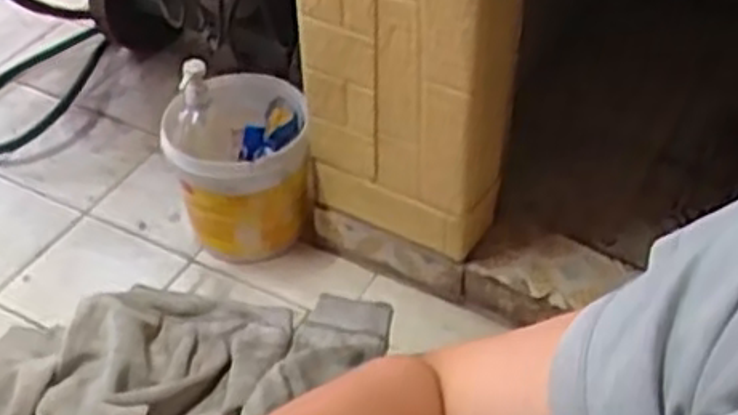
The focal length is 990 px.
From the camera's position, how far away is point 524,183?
54.91 inches

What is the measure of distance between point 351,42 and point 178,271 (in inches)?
17.55

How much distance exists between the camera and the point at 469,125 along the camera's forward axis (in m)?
1.121

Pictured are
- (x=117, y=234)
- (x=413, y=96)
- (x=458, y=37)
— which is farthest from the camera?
(x=117, y=234)

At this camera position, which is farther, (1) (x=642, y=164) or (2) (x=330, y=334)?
(1) (x=642, y=164)

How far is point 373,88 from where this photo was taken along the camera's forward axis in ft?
3.722

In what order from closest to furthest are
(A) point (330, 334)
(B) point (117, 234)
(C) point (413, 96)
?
(C) point (413, 96) → (A) point (330, 334) → (B) point (117, 234)

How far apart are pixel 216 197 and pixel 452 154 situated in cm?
31.6

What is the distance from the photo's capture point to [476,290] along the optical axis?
4.074 ft

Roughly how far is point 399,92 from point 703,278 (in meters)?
0.846

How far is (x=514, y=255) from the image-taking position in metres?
1.237

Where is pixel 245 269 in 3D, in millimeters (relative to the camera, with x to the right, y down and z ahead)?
(-168, 85, 1344)

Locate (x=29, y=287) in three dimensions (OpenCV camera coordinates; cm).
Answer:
(-46.2, 10.9, 134.5)

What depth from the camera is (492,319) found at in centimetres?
124.2

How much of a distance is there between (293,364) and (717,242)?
878 millimetres

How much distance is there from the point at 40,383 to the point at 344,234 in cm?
43.1

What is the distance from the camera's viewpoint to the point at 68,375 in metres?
1.180

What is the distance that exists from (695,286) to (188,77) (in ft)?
3.276

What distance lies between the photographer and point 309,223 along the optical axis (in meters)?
1.355

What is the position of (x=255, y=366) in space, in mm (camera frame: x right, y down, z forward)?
(-136, 190, 1185)

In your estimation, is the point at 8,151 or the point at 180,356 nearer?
the point at 180,356

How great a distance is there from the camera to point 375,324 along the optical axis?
1.248 m
